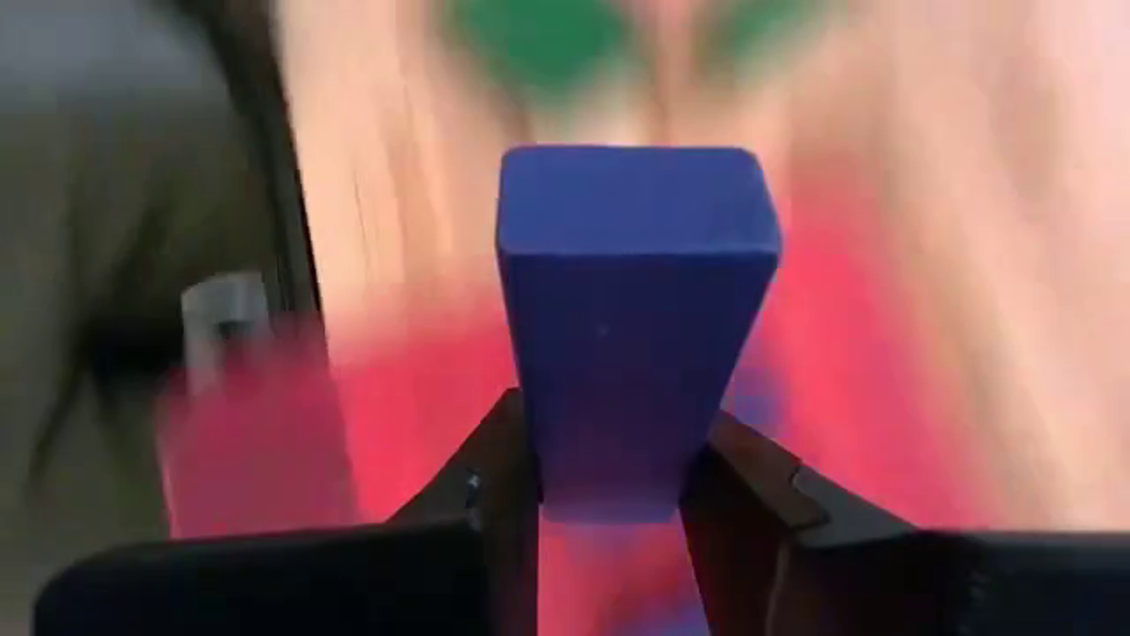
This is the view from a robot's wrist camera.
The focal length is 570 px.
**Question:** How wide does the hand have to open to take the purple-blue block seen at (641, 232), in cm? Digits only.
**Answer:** 2.5

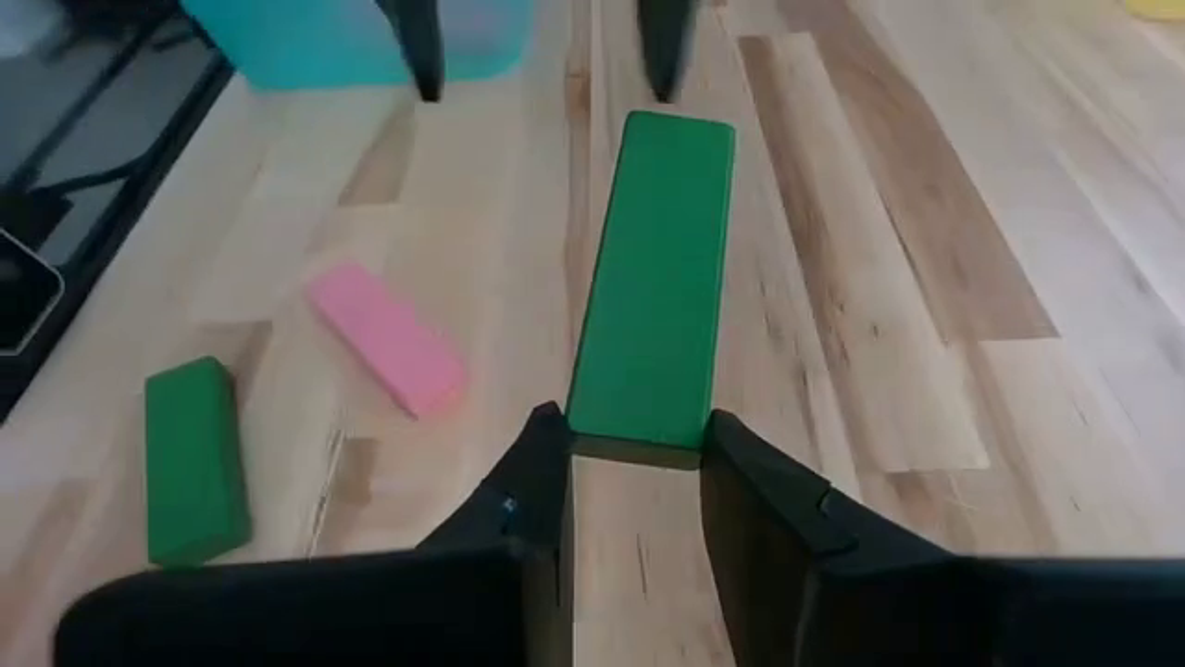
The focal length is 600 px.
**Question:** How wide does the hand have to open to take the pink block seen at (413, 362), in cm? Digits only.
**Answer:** 2.6

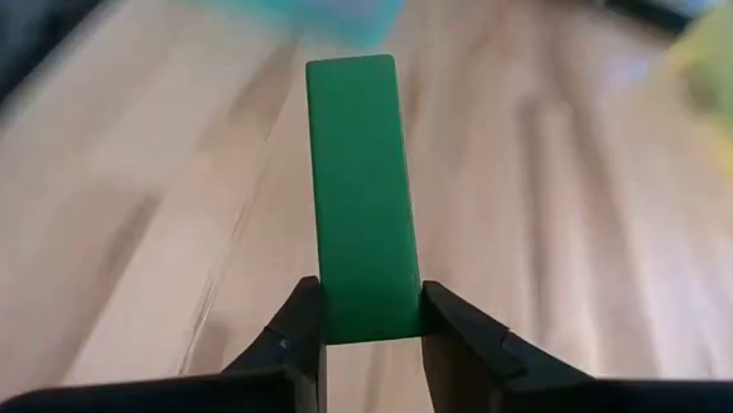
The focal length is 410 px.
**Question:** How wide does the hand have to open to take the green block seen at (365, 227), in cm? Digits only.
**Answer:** 2.3

